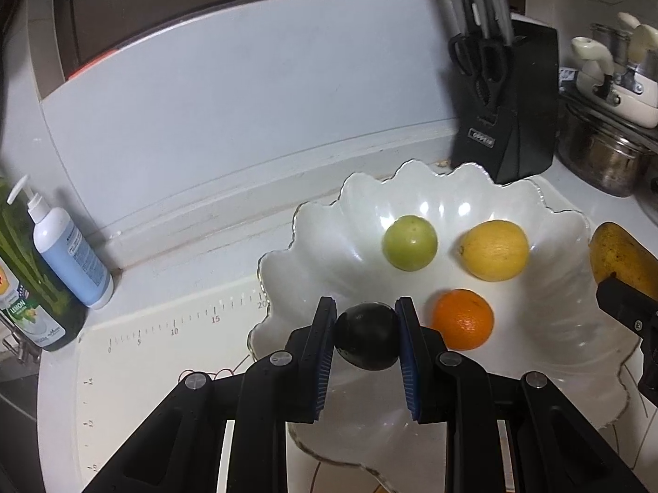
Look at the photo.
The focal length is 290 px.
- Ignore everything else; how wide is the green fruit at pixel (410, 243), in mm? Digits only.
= 49
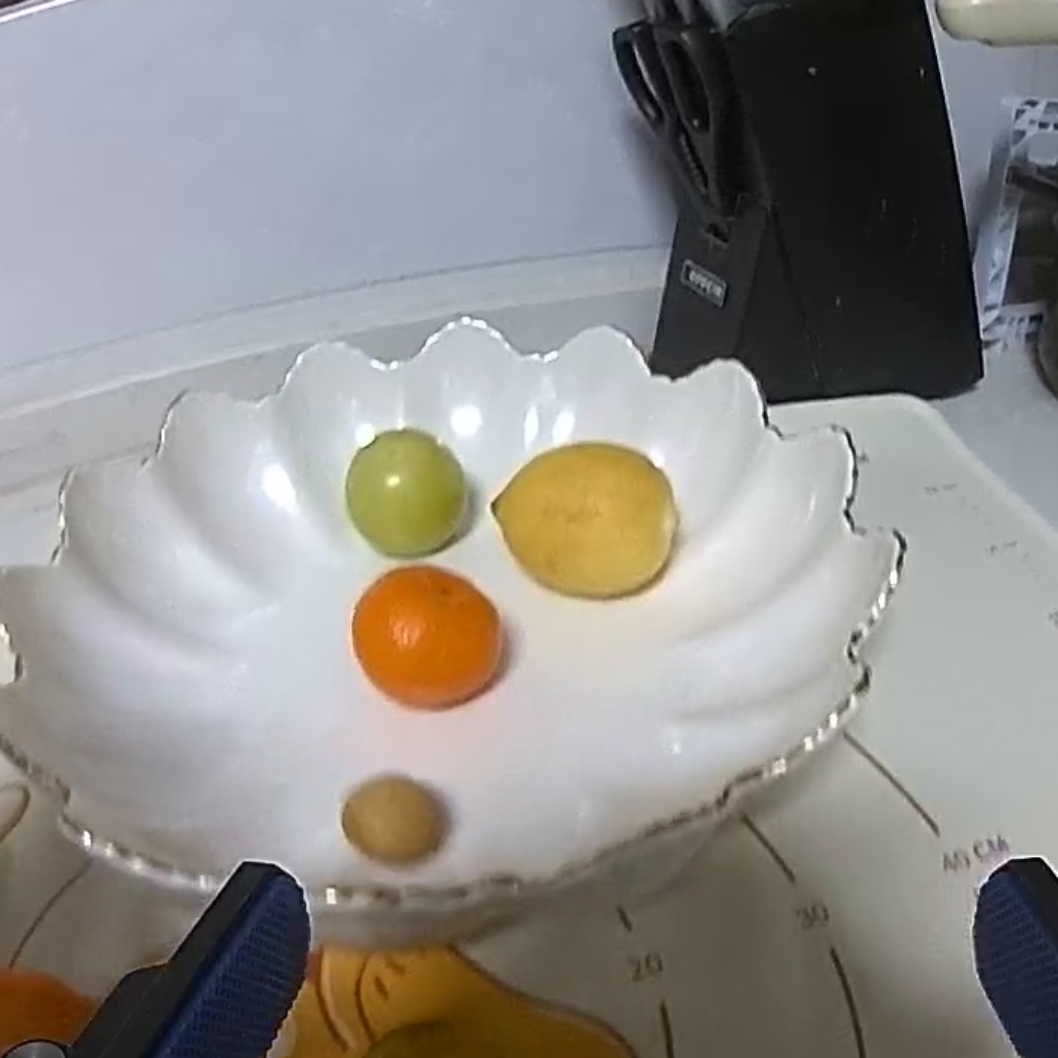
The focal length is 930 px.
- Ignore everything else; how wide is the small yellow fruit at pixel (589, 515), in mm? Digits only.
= 63
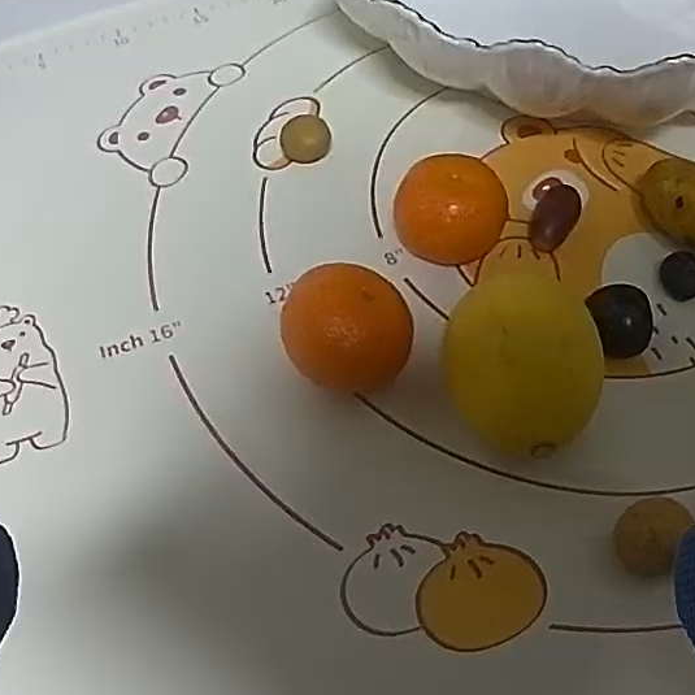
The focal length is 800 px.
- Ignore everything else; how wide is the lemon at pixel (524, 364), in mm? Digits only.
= 58
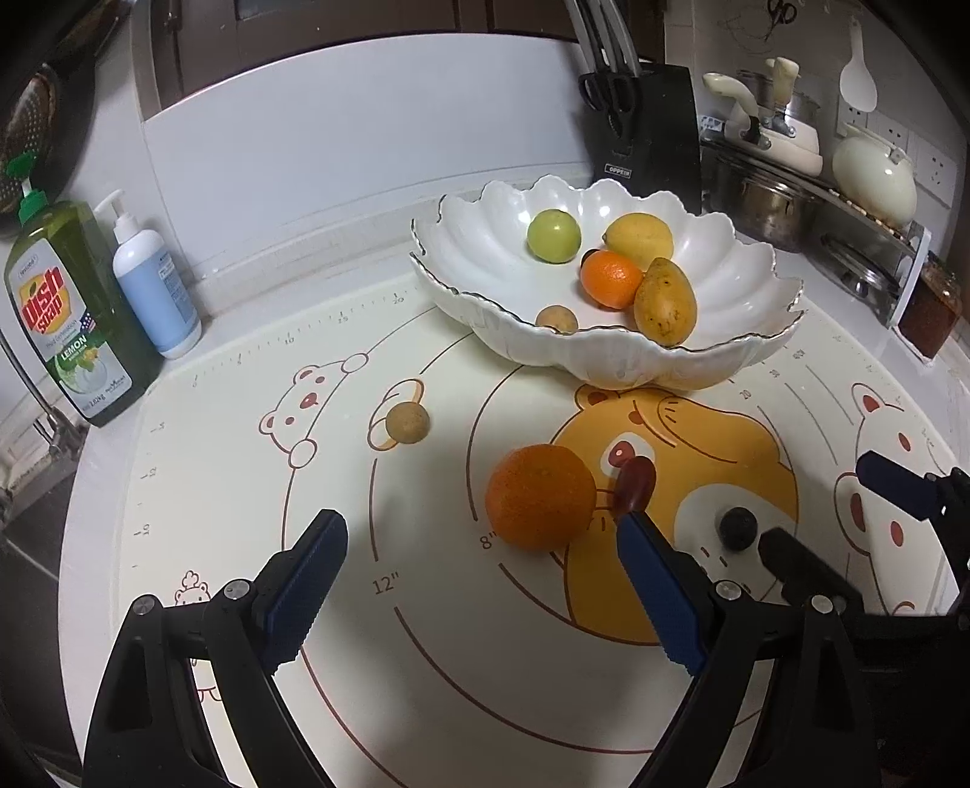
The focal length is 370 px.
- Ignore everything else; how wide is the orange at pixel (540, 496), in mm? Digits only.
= 45
